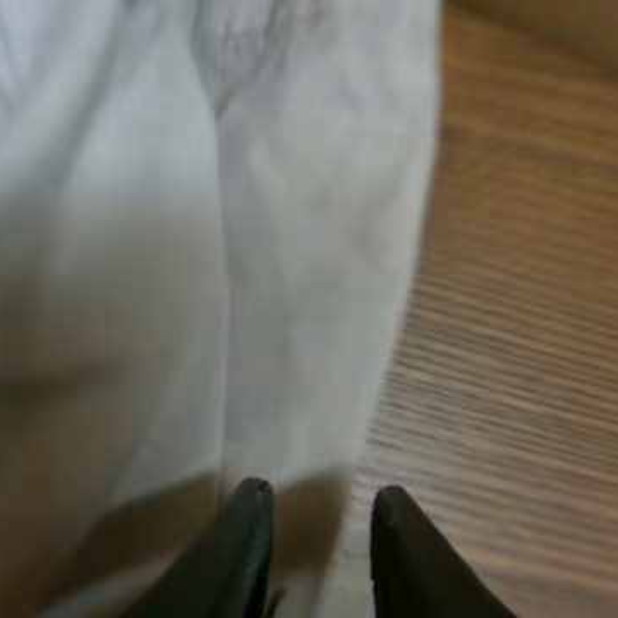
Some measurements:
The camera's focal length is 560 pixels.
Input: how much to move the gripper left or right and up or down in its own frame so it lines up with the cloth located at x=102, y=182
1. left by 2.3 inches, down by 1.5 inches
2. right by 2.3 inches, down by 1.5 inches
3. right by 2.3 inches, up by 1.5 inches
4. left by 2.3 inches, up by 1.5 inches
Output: 4
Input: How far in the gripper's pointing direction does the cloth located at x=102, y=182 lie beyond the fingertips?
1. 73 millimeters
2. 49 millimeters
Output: 1
